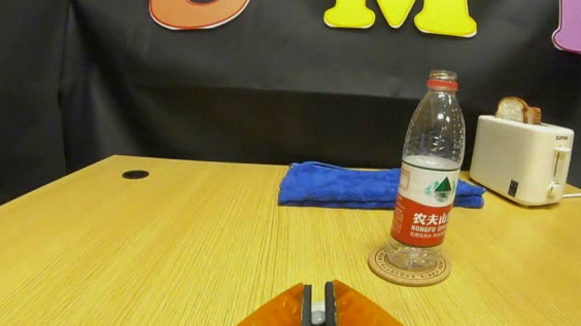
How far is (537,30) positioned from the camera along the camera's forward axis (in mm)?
546

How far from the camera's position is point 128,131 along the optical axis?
796 millimetres

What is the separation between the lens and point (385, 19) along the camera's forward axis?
63.4cm

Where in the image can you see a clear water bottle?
[429,172]

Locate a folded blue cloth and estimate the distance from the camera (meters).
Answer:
(366, 185), 0.525 meters

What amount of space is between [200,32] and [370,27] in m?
0.392

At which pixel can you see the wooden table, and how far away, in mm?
[98,259], 292 mm

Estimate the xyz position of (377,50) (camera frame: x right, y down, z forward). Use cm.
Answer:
(18.3, -27.3, 64.9)

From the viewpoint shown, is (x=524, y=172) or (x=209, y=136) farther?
(x=209, y=136)

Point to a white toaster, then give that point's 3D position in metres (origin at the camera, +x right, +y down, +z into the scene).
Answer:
[522, 158], at (0.392, -0.005, 0.459)

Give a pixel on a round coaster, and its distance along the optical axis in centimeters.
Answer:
[409, 267], 29.9 centimeters

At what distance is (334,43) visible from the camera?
662 mm

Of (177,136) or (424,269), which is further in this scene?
(177,136)

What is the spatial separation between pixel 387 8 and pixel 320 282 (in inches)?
25.25

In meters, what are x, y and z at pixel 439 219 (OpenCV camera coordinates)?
(0.140, 0.062, 0.285)

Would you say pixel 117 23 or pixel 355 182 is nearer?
pixel 355 182

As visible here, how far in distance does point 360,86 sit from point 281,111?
17.8cm

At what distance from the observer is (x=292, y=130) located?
2.344ft

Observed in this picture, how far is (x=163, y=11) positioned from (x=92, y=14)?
230mm

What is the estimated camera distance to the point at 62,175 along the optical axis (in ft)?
2.546

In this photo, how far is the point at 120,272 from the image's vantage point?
27.6 centimetres

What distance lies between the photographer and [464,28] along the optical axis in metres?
0.597
